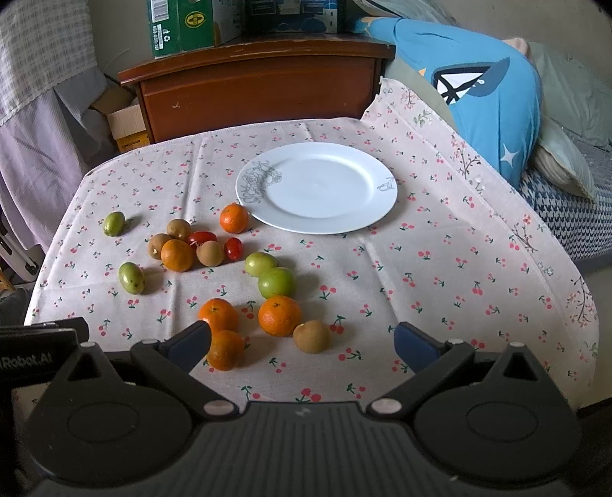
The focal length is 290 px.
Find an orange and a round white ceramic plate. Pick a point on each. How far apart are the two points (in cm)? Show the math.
Orange: at (279, 316), depth ≈ 21.1 cm
Round white ceramic plate: at (311, 189), depth ≈ 35.3 cm
Difference in the image plane ≈ 13.4 cm
Depth difference = 35.3 - 21.1 = 14.2 cm
Distance = √(difference in the image plane² + depth difference²) = √(13.4² + 14.2²) = 19.5 cm
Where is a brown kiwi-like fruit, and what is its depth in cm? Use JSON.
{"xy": [153, 247], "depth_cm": 27.0}
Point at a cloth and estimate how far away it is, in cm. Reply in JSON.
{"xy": [462, 259], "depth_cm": 27.5}
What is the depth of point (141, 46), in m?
0.59
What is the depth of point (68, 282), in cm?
25.7
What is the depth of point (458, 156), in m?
0.31
